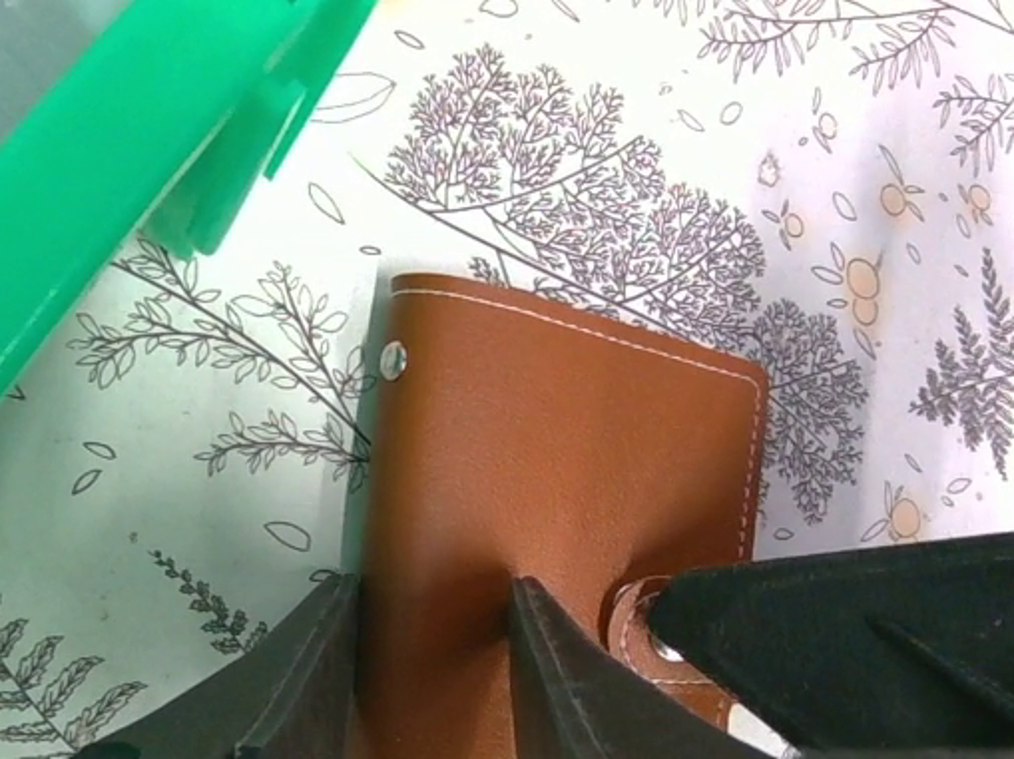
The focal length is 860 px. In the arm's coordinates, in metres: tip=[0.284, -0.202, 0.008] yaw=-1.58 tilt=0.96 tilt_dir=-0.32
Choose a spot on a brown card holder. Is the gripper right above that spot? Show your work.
Brown card holder: pixel (568, 439)
Spot straight below the gripper: (433, 594)
Offset right in the picture ≈ 0.023 m
Offset up in the picture ≈ 0.027 m
Picture right, in the arm's axes = (cos(yaw), sin(yaw)) = (cos(-1.58), sin(-1.58)) = (-0.009, -1.000)
Picture up, in the arm's axes = (-sin(yaw), cos(yaw)) = (1.000, -0.009)
Move = offset right * picture right + offset up * picture up = 0.023 * (-0.009, -1.000) + 0.027 * (1.000, -0.009) = (0.027, -0.023) m
Target = tip + move = (0.284, -0.202) + (0.027, -0.023) = (0.311, -0.225) m
Distance to move = sqrt(0.027^2 + (-0.023)^2) = 0.035 m
Lined up (within 0.02 m)? 0.035 >= 0.02, so no
